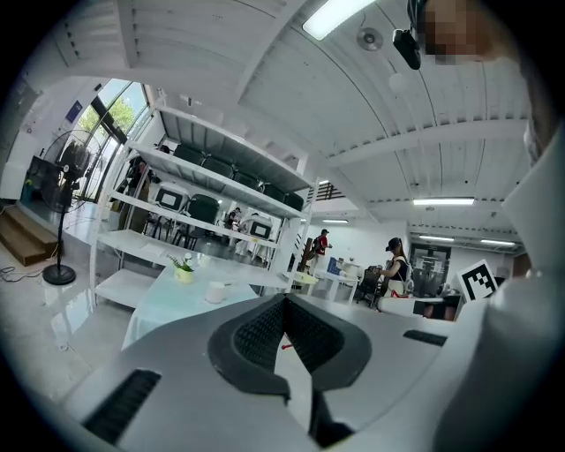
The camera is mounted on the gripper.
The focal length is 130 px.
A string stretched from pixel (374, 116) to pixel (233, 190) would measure 207 centimeters.
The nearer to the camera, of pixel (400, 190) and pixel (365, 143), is pixel (365, 143).
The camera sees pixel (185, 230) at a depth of 210 centimeters.
